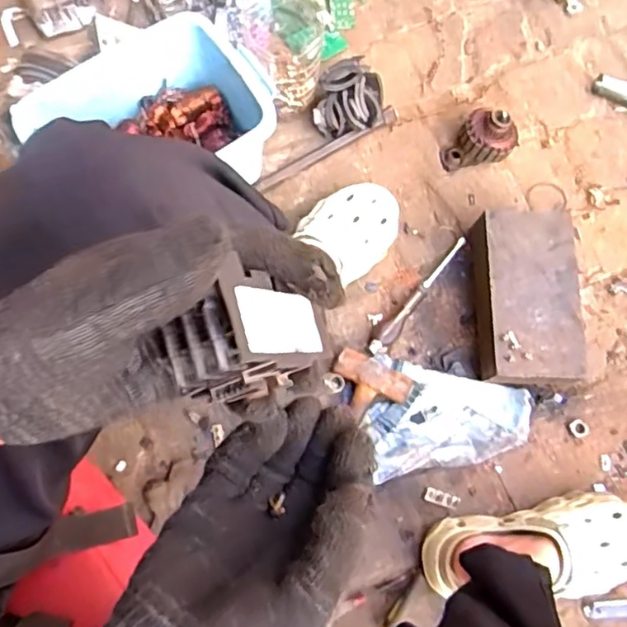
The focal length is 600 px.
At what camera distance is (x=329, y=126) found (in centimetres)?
84.1

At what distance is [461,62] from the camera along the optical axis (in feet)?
2.929

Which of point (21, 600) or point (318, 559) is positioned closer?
point (318, 559)

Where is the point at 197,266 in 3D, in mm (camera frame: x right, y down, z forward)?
(-38, -16, 199)

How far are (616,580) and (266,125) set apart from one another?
2.145ft

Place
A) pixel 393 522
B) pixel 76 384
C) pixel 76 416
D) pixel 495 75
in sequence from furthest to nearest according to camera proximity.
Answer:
pixel 495 75 > pixel 393 522 > pixel 76 416 > pixel 76 384

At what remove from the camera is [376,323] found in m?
0.800

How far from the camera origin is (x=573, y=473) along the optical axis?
0.753m

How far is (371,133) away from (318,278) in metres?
0.688

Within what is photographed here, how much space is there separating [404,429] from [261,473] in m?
0.486

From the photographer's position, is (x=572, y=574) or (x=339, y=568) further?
(x=572, y=574)

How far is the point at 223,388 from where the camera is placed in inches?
9.14

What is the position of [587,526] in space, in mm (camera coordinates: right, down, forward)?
(309, 241, 677)

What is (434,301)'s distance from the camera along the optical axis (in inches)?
31.99

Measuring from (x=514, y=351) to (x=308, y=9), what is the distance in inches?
23.07

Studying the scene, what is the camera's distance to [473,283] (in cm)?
81.4

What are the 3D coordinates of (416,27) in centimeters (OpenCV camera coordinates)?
(15.6, -43.4, 91.1)

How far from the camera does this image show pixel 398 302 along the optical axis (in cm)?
80.7

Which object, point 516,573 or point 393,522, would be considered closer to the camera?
point 516,573

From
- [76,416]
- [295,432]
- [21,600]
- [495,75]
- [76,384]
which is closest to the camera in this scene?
[76,384]

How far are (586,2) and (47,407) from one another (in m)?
0.985

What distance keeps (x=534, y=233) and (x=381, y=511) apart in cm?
40.3

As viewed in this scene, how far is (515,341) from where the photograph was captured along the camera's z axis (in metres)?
0.732
